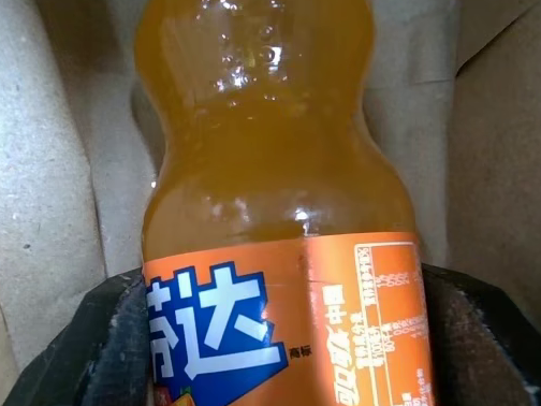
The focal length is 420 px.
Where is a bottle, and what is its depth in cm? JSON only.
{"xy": [276, 261], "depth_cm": 7.1}
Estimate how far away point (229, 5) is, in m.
0.080
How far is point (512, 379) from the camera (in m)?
0.062
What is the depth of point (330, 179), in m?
0.076
